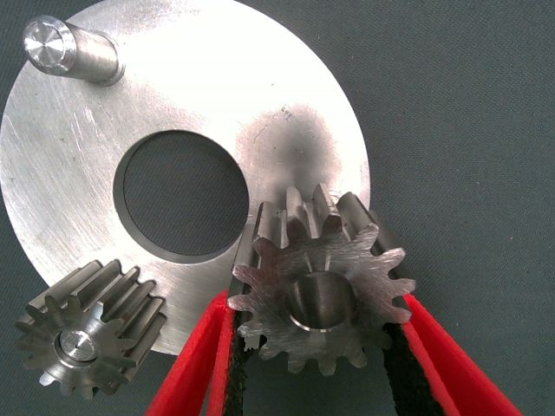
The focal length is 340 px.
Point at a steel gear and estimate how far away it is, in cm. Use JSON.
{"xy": [321, 296], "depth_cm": 7.3}
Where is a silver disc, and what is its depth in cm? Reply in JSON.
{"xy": [214, 69], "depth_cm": 11.0}
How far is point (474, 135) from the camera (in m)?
0.12
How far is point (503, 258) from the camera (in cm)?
13.3
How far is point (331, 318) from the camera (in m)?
0.07
